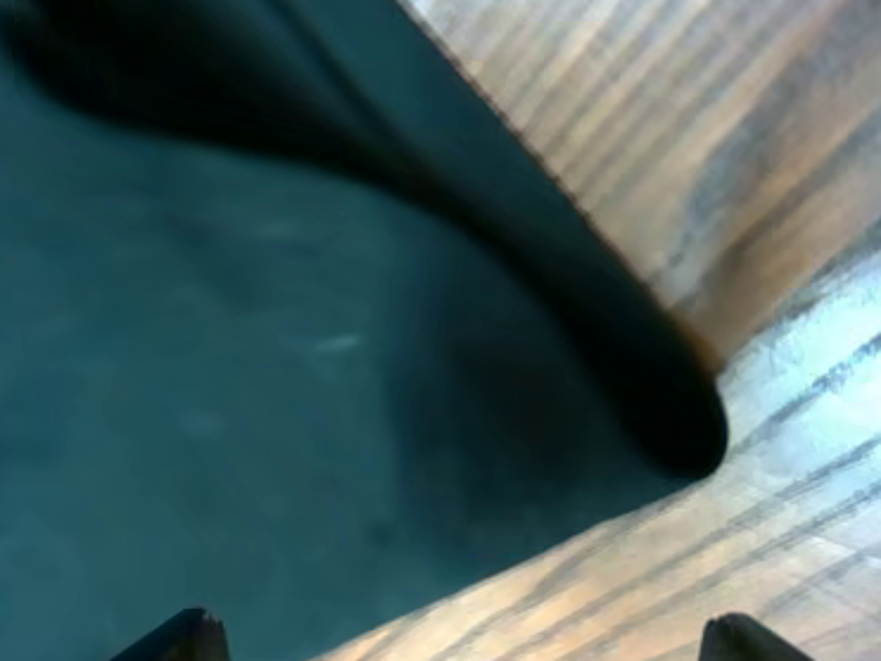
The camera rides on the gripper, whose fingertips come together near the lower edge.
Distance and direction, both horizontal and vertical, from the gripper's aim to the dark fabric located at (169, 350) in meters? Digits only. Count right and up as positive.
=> (-0.054, 0.015)
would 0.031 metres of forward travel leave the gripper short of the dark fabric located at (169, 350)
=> yes
